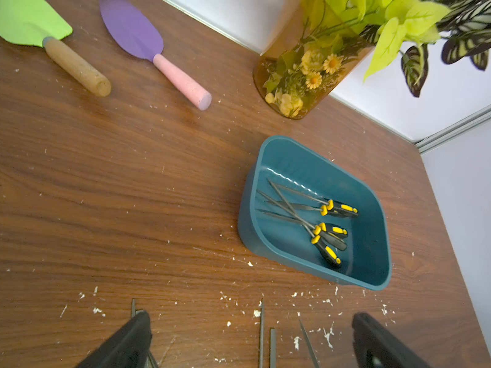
Pointing the fingers straight at the purple paddle calls for a shift of 6.7 inches to the left and 6.2 inches up.
Measured at the fingertips, my distance to the amber plant jar is 14.3 inches.
The left/right displacement of the teal storage box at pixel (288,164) relative to the tool tip is 2.5 inches to the right.
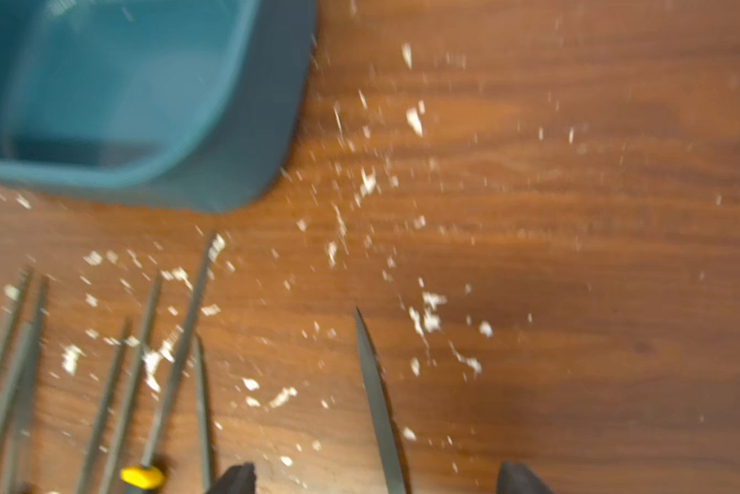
Pointing the fingers straight at the shallow teal-blue plastic storage box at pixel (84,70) calls for a shift of 7.8 inches to the left and 3.6 inches up.
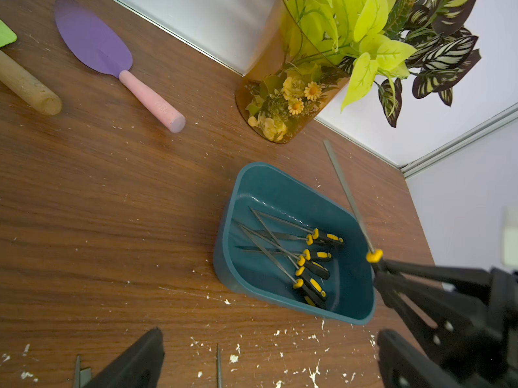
Pointing the fingers straight at the purple paddle calls for a shift of 9.1 inches to the left and 5.6 inches up.
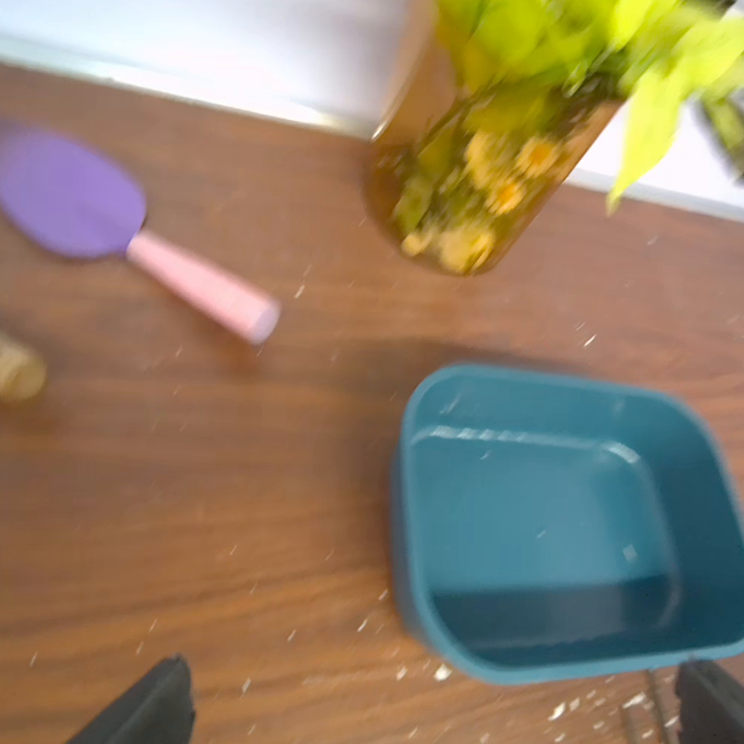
Pointing the fingers straight at the purple paddle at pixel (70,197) calls for a shift of 9.0 inches to the left and 1.8 inches up.
